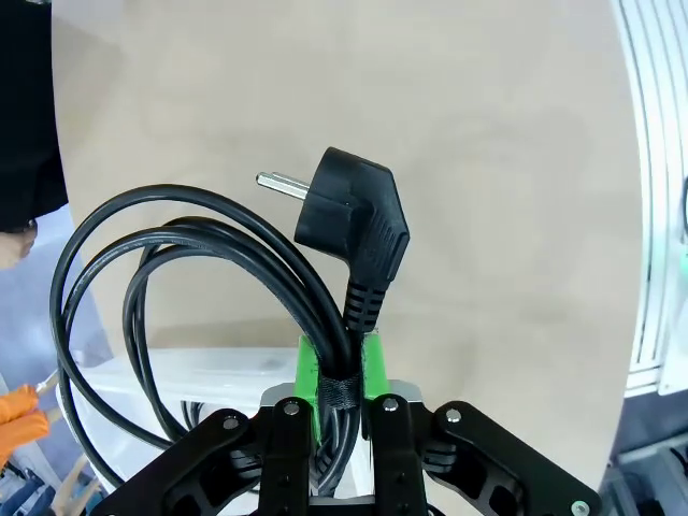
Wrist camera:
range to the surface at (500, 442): 9 centimetres.
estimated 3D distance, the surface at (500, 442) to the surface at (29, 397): 230 centimetres.
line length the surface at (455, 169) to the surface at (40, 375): 279 centimetres.
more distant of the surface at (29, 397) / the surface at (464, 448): The surface at (29, 397).
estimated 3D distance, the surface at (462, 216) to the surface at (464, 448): 24 centimetres.
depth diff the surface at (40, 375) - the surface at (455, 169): 165 centimetres.
